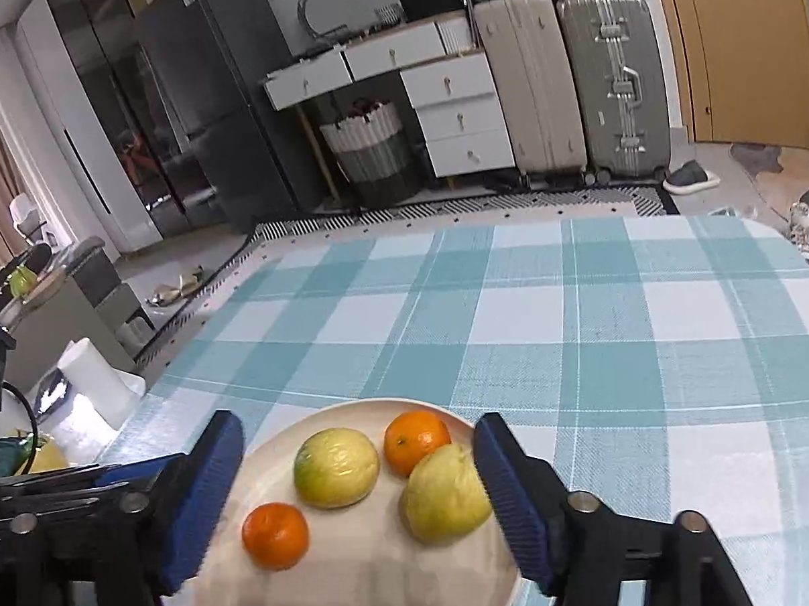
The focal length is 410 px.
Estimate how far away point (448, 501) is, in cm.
17.5
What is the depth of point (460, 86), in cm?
132.2
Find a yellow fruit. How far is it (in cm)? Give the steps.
Position in the image: (336, 467)
Endpoints: (293, 468), (379, 468)
Size in pixels = 379 − 293 = 86 px
Physical size ≈ 4.8 cm
Depth = focal length × physical size / size in pixels = 410 × 4.8 / 86 = 22.9 cm
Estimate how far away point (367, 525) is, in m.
0.220
